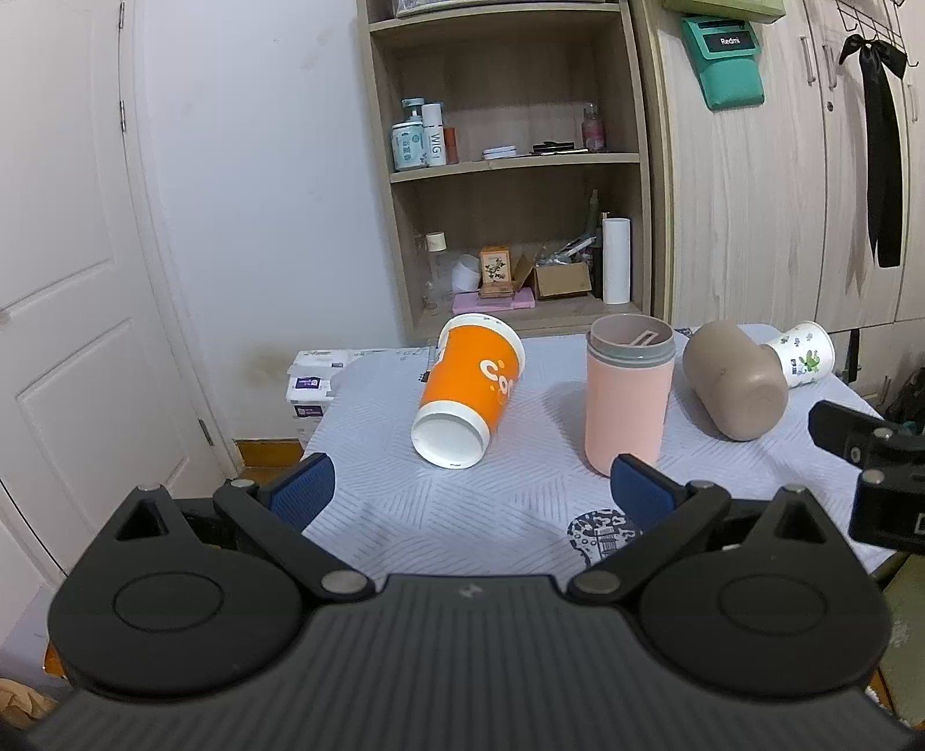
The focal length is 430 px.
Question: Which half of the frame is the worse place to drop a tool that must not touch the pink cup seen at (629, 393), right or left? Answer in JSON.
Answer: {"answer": "right"}

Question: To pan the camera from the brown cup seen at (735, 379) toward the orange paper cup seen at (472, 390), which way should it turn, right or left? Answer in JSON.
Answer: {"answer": "left"}

